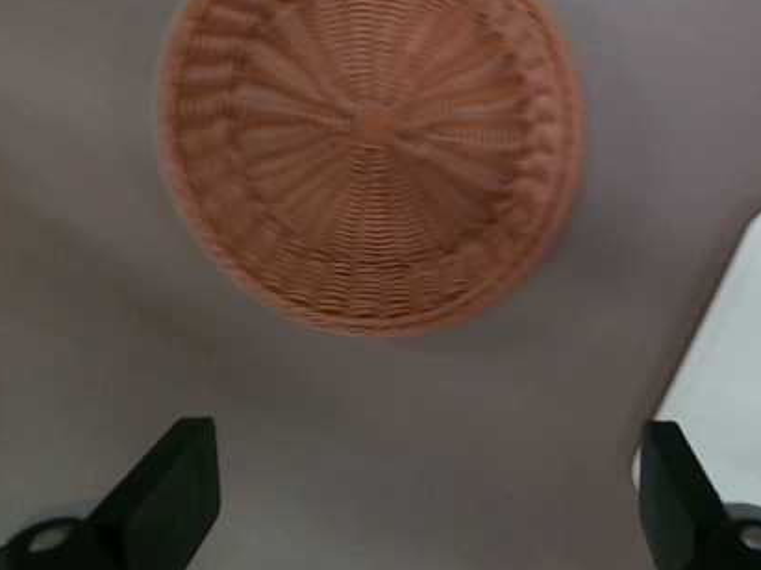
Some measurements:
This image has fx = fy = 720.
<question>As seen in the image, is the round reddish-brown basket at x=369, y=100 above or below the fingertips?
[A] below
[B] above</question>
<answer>B</answer>
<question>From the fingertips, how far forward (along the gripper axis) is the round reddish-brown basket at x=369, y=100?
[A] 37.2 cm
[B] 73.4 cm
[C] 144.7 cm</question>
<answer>A</answer>
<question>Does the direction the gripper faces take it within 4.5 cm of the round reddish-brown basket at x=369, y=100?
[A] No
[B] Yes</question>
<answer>A</answer>
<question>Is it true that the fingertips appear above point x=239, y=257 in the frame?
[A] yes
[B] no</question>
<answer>B</answer>
